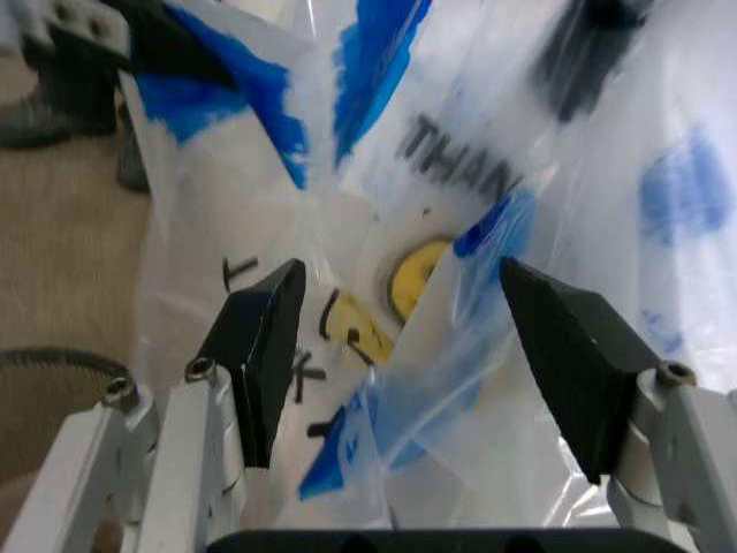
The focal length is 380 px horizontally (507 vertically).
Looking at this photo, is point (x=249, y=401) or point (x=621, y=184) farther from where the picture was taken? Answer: Point (x=621, y=184).
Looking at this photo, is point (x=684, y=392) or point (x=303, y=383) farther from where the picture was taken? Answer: Point (x=303, y=383).
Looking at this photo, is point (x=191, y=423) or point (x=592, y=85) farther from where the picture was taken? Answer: Point (x=592, y=85).
